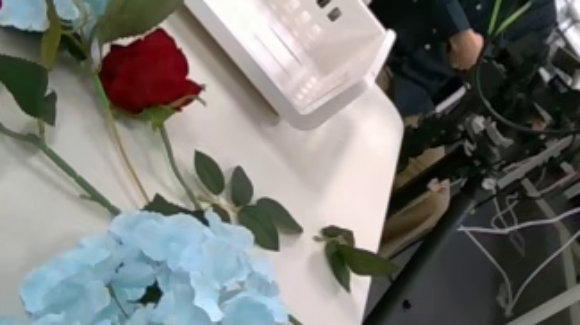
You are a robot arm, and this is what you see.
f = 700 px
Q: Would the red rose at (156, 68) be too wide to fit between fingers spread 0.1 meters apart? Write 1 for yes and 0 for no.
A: 0
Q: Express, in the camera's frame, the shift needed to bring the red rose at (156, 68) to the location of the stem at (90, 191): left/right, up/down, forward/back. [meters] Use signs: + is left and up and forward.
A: [0.028, -0.099, -0.071]
